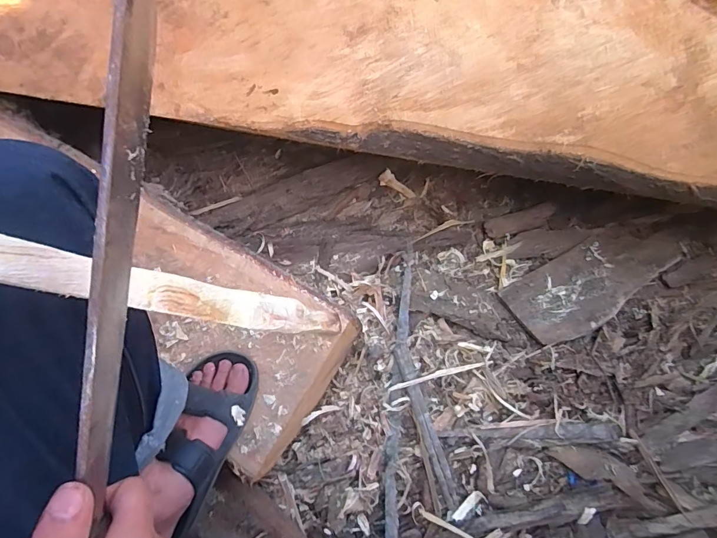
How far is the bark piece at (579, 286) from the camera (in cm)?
81.7
